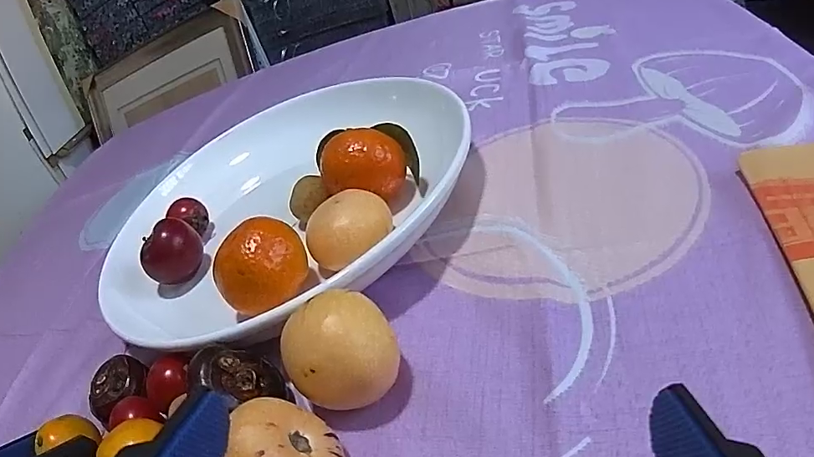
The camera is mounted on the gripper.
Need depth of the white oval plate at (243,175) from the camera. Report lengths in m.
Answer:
Approximately 0.380 meters.
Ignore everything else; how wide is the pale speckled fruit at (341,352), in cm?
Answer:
Maybe 4.3 centimeters.
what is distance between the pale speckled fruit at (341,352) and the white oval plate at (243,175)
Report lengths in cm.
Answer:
Approximately 25.3 centimeters.
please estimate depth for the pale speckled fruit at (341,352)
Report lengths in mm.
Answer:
Depth: 177 millimeters.
